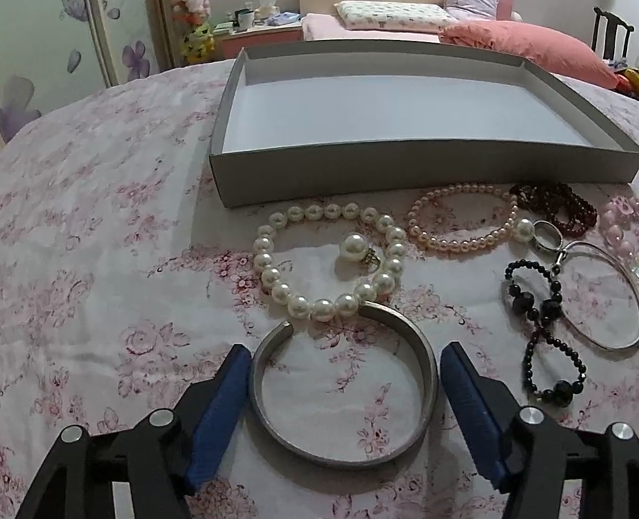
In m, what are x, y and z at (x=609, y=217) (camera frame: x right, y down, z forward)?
(0.196, -0.030, 0.165)

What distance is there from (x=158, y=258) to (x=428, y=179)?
14.9cm

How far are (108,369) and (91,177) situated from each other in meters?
0.17

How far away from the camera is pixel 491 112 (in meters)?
0.25

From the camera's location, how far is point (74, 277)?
15.2 centimetres

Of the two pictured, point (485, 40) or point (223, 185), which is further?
point (485, 40)

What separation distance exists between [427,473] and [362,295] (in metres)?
0.07

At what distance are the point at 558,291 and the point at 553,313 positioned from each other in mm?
13

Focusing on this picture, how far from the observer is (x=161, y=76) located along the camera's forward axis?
1.132ft

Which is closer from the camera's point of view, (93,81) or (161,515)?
(161,515)

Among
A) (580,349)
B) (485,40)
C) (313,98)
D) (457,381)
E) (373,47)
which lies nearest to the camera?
(457,381)

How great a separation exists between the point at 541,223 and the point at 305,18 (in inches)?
79.76

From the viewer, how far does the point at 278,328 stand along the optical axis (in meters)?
0.13

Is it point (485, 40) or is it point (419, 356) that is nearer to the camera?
point (419, 356)

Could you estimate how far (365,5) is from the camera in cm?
149.5

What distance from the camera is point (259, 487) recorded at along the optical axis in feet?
0.31

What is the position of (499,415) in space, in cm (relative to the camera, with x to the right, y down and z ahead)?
(4.5, 4.0, 7.0)

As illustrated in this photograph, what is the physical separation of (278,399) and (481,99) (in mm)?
300

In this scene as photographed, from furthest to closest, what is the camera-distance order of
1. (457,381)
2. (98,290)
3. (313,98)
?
(313,98) > (98,290) > (457,381)

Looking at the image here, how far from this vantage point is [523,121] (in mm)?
241

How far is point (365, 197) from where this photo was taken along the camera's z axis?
0.18m

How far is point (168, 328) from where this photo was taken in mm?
132

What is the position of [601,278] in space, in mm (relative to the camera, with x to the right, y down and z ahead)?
(153, 10, 137)
